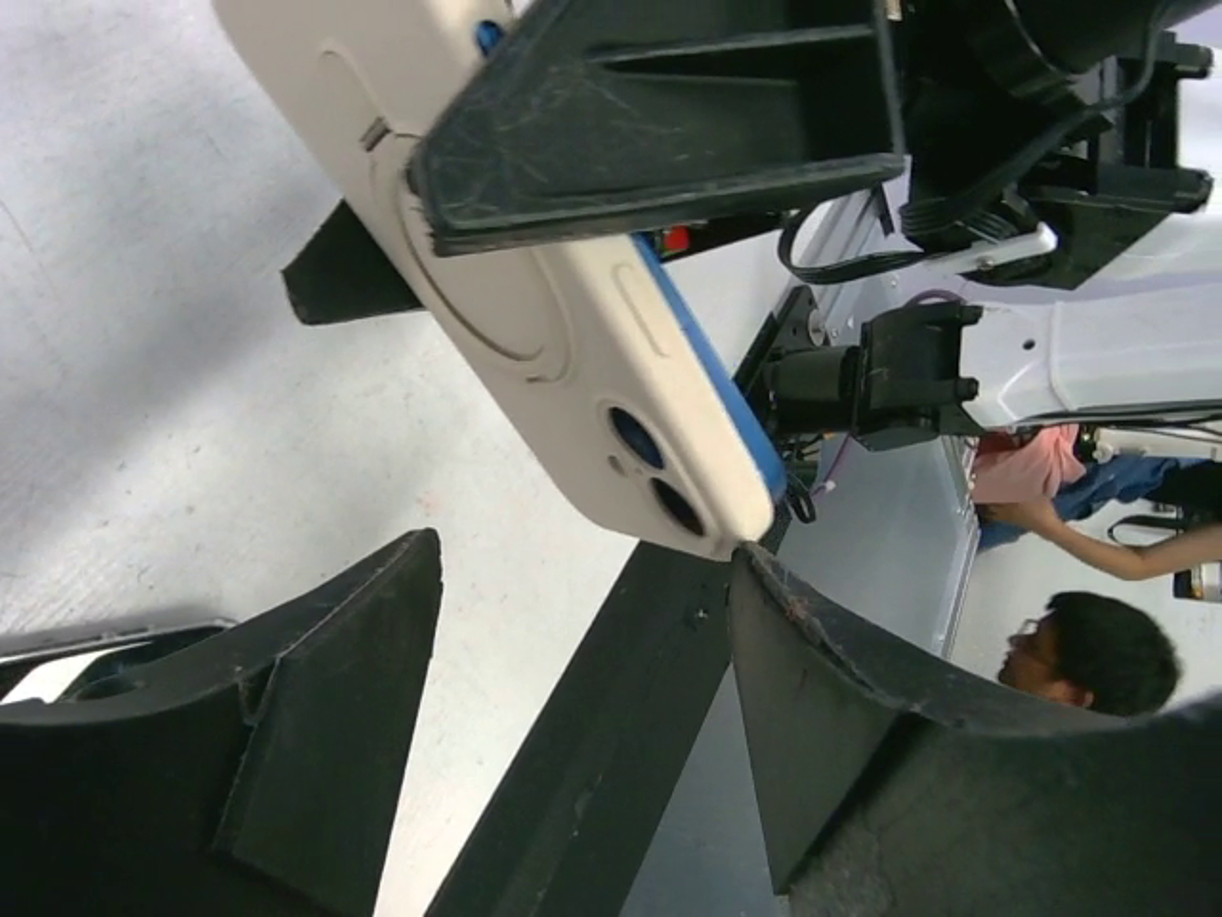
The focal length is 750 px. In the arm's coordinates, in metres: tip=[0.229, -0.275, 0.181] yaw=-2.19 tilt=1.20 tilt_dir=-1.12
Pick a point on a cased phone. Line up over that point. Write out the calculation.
Cased phone: at (579, 333)
Going straight down, the gripper lands at: (221, 535)
Offset right in the picture ≈ -0.018 m (as if seen from straight overhead; perspective puts the point's pixel right of the landing spot)
Offset up in the picture ≈ 0.039 m
Picture right, in the arm's axes = (cos(yaw), sin(yaw)) = (cos(-2.19), sin(-2.19)) = (-0.580, -0.814)
Picture up, in the arm's axes = (-sin(yaw), cos(yaw)) = (0.814, -0.580)
Move = offset right * picture right + offset up * picture up = -0.018 * (-0.580, -0.814) + 0.039 * (0.814, -0.580) = (0.042, -0.008) m
Target = tip + move = (0.229, -0.275) + (0.042, -0.008) = (0.271, -0.283) m
Length of the move = sqrt(0.042^2 + (-0.008)^2) = 0.043 m
Already lined up (within 0.02 m)? 0.043 >= 0.02, so no
